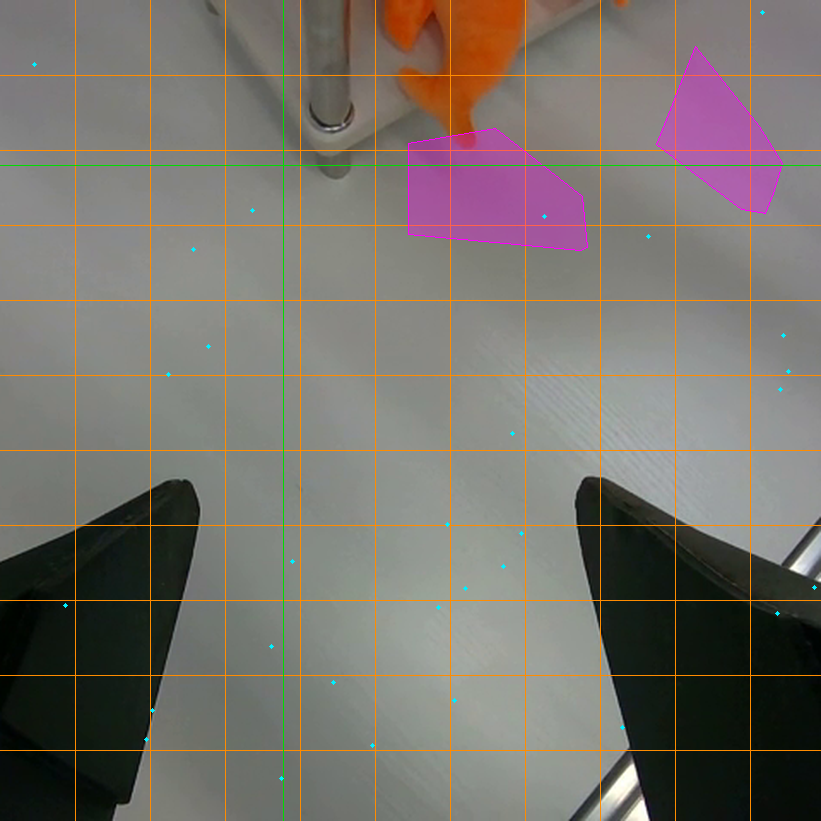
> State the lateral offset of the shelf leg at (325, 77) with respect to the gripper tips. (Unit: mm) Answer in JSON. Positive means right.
{"right_mm": -35}
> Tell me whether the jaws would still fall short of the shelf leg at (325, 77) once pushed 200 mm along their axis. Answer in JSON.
{"answer": true}
